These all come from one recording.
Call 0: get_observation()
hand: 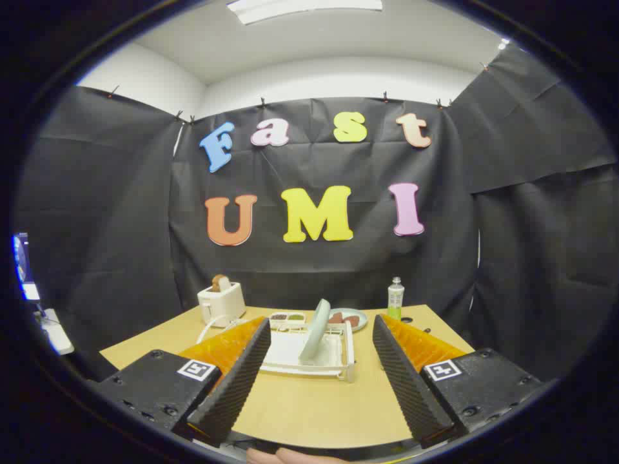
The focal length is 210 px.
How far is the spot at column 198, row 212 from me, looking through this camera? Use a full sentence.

The range from the camera to the spot at column 198, row 212 is 104.4 cm.

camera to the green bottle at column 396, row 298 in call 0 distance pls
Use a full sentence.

The camera is separated from the green bottle at column 396, row 298 in call 0 by 65.3 cm.

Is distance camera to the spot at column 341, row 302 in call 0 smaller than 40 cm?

no

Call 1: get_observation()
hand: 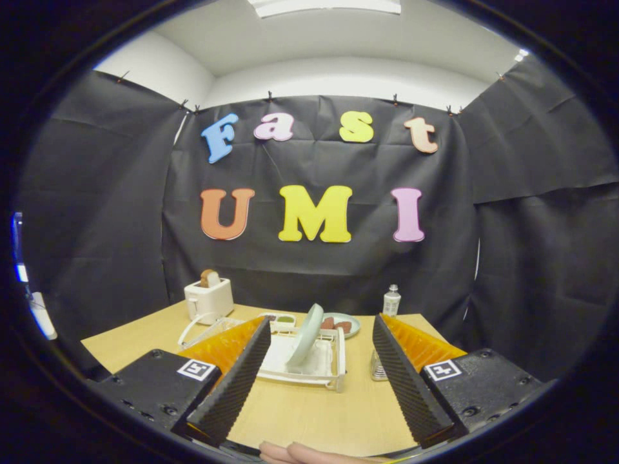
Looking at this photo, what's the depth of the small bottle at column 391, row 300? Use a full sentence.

Along the camera's viewing axis, the small bottle at column 391, row 300 is 61.7 cm out.

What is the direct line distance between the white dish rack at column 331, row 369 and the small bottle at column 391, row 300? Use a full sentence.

The white dish rack at column 331, row 369 and the small bottle at column 391, row 300 are 33.2 cm apart.

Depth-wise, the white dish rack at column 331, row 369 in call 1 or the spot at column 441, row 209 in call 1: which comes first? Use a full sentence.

In the comparison between the white dish rack at column 331, row 369 in call 1 and the spot at column 441, row 209 in call 1, the closer to the camera is the white dish rack at column 331, row 369 in call 1.

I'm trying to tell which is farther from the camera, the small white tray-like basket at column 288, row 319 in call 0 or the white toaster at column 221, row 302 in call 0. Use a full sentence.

Given the small white tray-like basket at column 288, row 319 in call 0 and the white toaster at column 221, row 302 in call 0, the farther one from the lens is the small white tray-like basket.

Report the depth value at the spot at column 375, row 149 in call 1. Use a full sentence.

The spot at column 375, row 149 in call 1 sits 94.2 cm from the camera.

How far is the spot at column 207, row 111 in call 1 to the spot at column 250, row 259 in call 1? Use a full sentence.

Measured point to point, the spot at column 207, row 111 in call 1 and the spot at column 250, row 259 in call 1 are 115.2 cm apart.

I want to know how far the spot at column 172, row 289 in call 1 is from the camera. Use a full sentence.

Along the camera's viewing axis, the spot at column 172, row 289 in call 1 is 96.3 cm out.

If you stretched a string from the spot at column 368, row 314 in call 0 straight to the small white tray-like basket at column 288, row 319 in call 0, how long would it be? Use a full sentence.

The spot at column 368, row 314 in call 0 and the small white tray-like basket at column 288, row 319 in call 0 sit about 33.3 cm from each other.

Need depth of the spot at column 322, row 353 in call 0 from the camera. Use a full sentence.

The spot at column 322, row 353 in call 0 lies at roughly 50.0 cm from the camera.

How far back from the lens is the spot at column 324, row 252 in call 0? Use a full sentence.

The spot at column 324, row 252 in call 0 is at a depth of 98.0 cm.

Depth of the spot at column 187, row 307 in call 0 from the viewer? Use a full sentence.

The spot at column 187, row 307 in call 0 appears at a camera distance of 101.4 cm.

